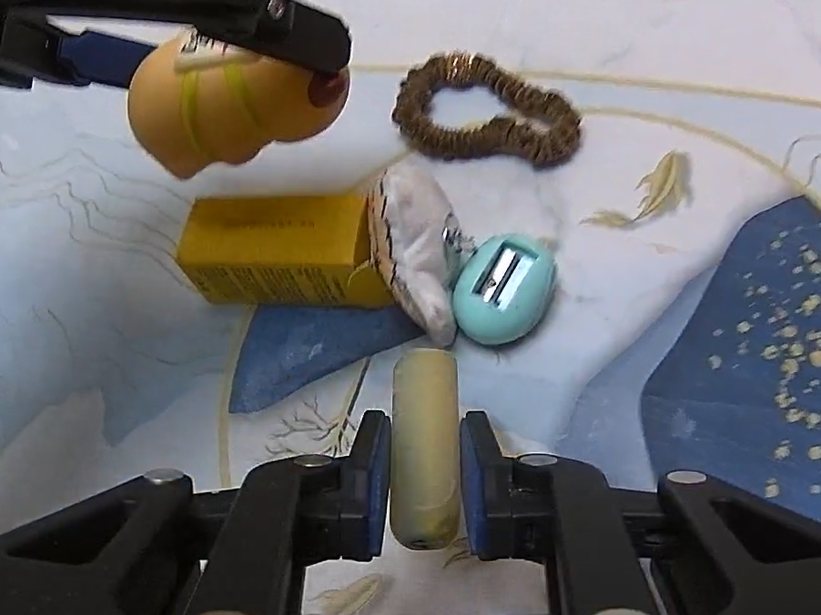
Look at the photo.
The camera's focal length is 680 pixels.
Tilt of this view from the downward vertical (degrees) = 31
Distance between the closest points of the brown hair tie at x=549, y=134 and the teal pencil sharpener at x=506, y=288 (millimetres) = 48
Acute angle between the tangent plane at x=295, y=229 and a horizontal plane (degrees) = 3
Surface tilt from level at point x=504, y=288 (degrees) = 9
